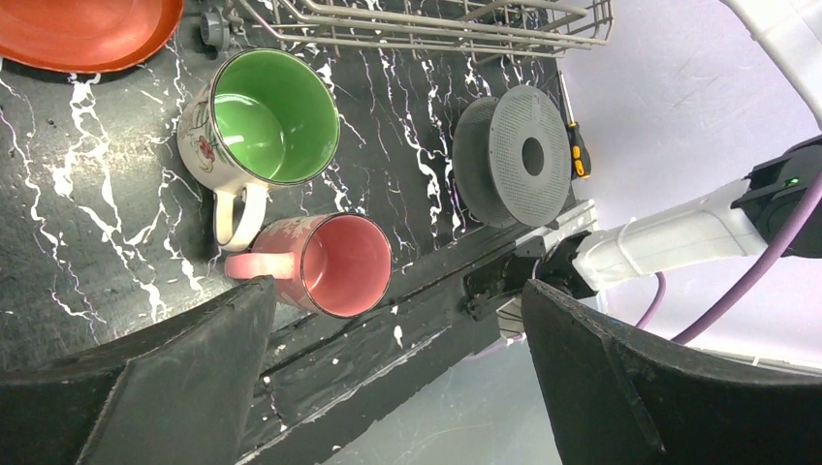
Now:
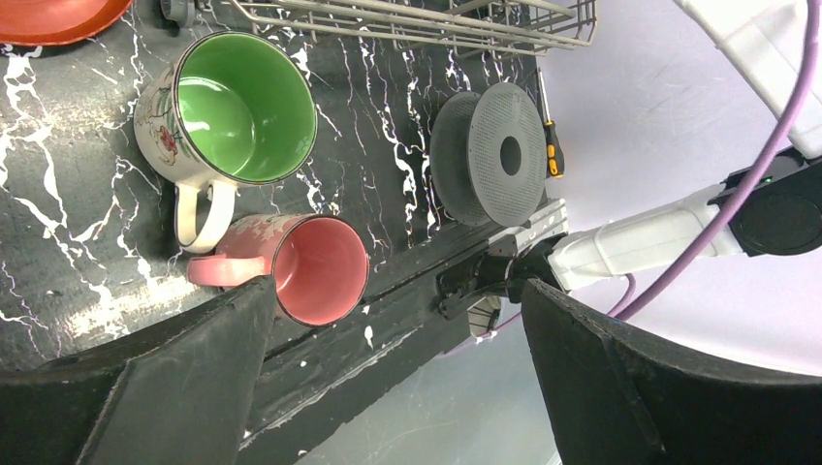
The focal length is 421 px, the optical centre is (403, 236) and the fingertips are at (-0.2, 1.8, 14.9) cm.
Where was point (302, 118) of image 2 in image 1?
[326, 123]
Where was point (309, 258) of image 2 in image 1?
[337, 254]
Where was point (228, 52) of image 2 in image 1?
[257, 68]
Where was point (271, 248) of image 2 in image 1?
[300, 244]
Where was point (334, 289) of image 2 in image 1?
[361, 283]
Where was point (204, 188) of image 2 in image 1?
[239, 193]
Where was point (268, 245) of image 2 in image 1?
[297, 242]
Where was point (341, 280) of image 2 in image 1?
[367, 274]
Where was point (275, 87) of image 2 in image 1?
[300, 97]
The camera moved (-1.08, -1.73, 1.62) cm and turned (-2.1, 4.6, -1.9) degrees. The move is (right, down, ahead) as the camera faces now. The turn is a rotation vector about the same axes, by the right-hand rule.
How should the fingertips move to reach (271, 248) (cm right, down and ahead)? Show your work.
Match in image 1: (300, 244)
Lens distortion: small
With the camera's turn undone = (300, 244) rotated by (2.1, -4.6, 1.9) degrees = (263, 224)
Disparity in y = 224 - 248 = -24 px
Pixels from centre = 224 - 236 = -12 px
Depth = (focal length * move down - pixels from centre * move ahead) / disparity = (421 * (-1.73) - (-12) * 1.62) / (-24) = (-728.33 - (-19.44)) / (-24) = -708.89 / (-24) = 29.5 cm
Right of the camera = (x - centre x) * depth / focal length = (271 - 403) * 29.5 / 421 = -9.2 cm
Down from the camera = (y - centre y) * depth / focal length = (248 - 236) * 29.5 / 421 = 0.8 cm
From the fingertips = (right, down, depth) - fingertips = (-9.2, 0.8, 29.5) - (-0.2, 1.8, 14.9) = (-9.0, -1.0, 14.6) cm
Would the fingertips close on that exact spot? no
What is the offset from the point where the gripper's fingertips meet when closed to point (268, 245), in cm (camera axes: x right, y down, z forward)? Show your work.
Match in image 1: (297, 242)
Lens distortion: small
With the camera's turn undone = (297, 242) rotated by (2.1, -4.6, 1.9) degrees = (260, 222)
Disparity in y = 222 - 245 = -23 px
Pixels from centre = 222 - 236 = -14 px
Depth = (focal length * move down - pixels from centre * move ahead) / disparity = (421 * (-1.73) - (-14) * 1.62) / (-23) = (-728.33 - (-22.68)) / (-23) = -705.65 / (-23) = 30.7 cm
Right of the camera = (x - centre x) * depth / focal length = (268 - 403) * 30.7 / 421 = -9.8 cm
Down from the camera = (y - centre y) * depth / focal length = (245 - 236) * 30.7 / 421 = 0.7 cm
From the fingertips = (right, down, depth) - fingertips = (-9.8, 0.7, 30.7) - (-0.2, 1.8, 14.9) = (-9.6, -1.1, 15.8) cm
Would the fingertips close on that exact spot? no
